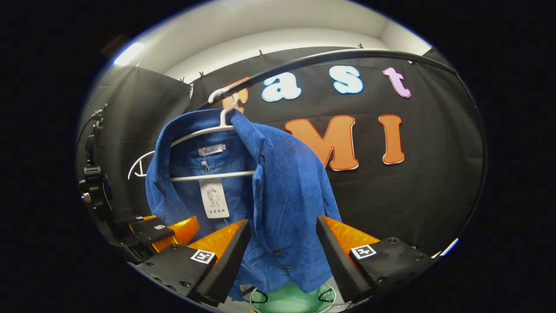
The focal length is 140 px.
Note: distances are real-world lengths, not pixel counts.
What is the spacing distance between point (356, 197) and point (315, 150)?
376 mm

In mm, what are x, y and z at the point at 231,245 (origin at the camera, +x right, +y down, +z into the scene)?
(-37, 75, 83)

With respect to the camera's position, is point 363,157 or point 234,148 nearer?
point 234,148

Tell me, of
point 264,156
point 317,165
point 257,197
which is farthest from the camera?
point 317,165

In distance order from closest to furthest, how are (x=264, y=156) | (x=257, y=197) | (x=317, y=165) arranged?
(x=257, y=197)
(x=264, y=156)
(x=317, y=165)

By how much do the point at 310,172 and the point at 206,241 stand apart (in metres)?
0.242

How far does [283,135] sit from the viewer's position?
0.925 ft

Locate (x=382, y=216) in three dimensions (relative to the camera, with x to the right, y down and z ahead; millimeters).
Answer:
(641, 402, 619)

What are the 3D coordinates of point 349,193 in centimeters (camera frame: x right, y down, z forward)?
(38.5, 21.0, 67.1)

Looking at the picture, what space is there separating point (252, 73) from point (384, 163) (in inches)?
42.13

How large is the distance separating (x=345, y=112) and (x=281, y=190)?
631 mm

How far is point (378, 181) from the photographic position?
62.7cm

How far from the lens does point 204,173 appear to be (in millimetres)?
254

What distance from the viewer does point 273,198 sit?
269mm

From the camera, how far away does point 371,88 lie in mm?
608

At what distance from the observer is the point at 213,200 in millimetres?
256

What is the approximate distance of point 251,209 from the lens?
28.9 cm

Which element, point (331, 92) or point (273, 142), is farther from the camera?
point (331, 92)

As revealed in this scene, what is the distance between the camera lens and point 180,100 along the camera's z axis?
0.782 metres

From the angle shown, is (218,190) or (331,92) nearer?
(218,190)

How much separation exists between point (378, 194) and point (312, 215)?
610mm

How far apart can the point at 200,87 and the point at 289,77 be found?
0.687 metres

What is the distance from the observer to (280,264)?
0.300 m
